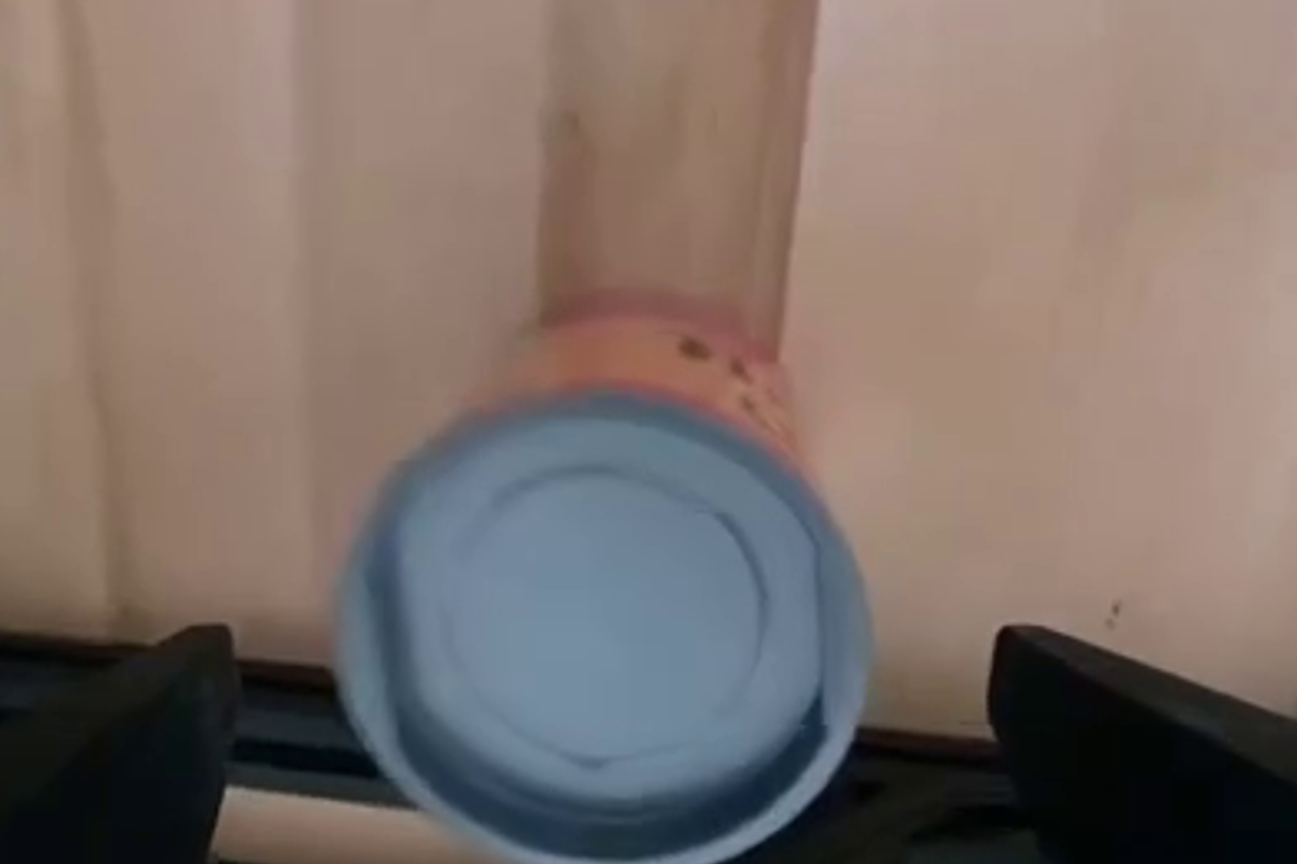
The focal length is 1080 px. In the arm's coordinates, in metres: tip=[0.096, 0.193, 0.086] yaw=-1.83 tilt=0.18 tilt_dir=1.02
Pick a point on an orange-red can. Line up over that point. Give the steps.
Orange-red can: pixel (607, 614)
Where the gripper would land: (643, 605)
Offset right in the picture ≈ -0.004 m
Offset up in the picture ≈ -0.001 m
Picture right, in the arm's axes = (cos(yaw), sin(yaw)) = (cos(-1.83), sin(-1.83)) = (-0.256, -0.967)
Picture up, in the arm's axes = (-sin(yaw), cos(yaw)) = (0.967, -0.256)
Move = offset right × picture right + offset up × picture up = -0.004 × (-0.256, -0.967) + (-0.001) × (0.967, -0.256) = (0.000, 0.004) m
Goal = tip + move = (0.096, 0.193) + (0.000, 0.004) = (0.096, 0.197) m
Length of the move = √(0.000² + 0.004²) = 0.004 m
Lined up before the move (within 0.02 m)? 0.004 < 0.02, so yes
